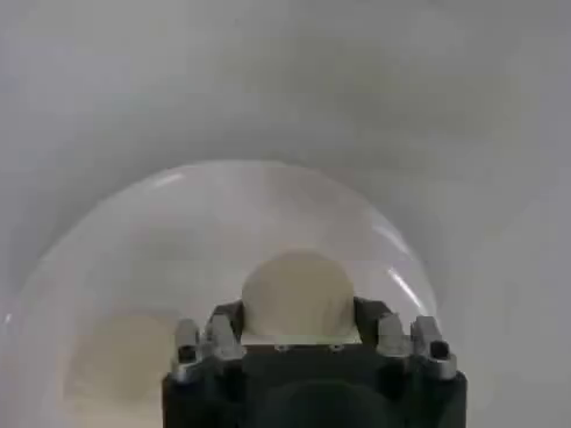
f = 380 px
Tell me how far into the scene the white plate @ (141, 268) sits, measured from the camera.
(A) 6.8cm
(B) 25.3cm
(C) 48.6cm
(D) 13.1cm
B
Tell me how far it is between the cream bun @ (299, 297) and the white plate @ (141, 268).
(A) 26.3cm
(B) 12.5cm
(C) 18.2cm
B
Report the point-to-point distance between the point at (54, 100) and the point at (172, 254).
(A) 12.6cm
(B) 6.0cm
A
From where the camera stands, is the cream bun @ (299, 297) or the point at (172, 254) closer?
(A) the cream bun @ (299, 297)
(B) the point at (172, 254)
A
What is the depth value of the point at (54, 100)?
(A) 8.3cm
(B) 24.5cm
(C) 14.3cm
B
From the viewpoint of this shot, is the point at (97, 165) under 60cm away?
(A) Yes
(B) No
A
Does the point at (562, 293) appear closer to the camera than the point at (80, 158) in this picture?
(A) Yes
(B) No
B
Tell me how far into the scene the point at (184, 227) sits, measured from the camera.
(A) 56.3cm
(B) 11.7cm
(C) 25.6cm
C
